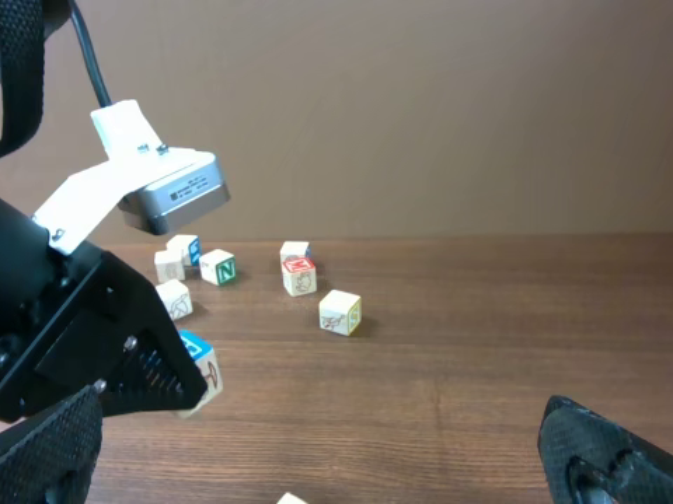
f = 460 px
Q1. Which of the surface at 655,28 and the surface at 51,363 is at the greater distance from the camera? Tell me briefly.
A1. The surface at 655,28 lies farther out.

Q2. Is the surface at 428,177 at less than 30 cm from the camera? Yes or no?
A2. No.

Q3. From this vantage point, how far off is the surface at 65,410, in centimetres? Tell me briefly.
A3. It's roughly 8.1 cm from the lens.

